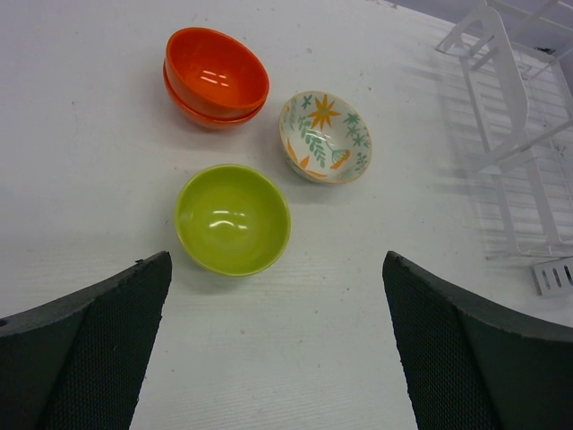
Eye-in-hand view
Straight-line distance, the orange bowls at pixel column 216, row 77 to the flowered bowl at pixel column 324, row 136?

15.2 centimetres

How far is the table at pixel column 269, row 331 from me, looking through this camera?

36.4 centimetres

How far is the flowered bowl at pixel column 324, row 136 from where the picture was taken?

45.8 centimetres

Distance from camera to the orange bowls at pixel column 216, row 77: does it exceed 20 centimetres? True or false?

true

Need depth of point column 480, row 389 from the camera.

7.5 centimetres

Would you say point column 431, row 289 or point column 259, row 69 is farther from the camera?

point column 259, row 69

